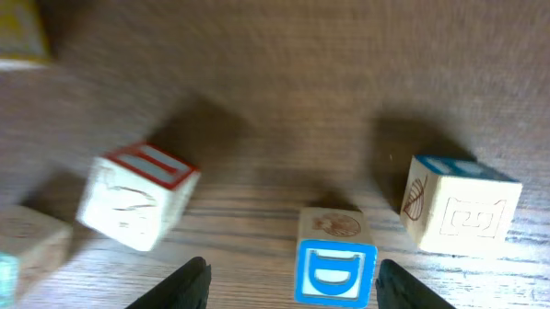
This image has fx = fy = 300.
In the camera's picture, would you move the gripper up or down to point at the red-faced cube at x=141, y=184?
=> Up.
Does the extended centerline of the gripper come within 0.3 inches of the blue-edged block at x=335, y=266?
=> No.
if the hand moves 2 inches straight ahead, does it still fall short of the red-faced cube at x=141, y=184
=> No.
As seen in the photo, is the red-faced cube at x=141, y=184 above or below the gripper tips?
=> Above.
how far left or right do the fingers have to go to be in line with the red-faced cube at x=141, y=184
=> Left: 2.2 inches.
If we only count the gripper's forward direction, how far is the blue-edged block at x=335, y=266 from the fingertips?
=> Roughly 0.6 inches.
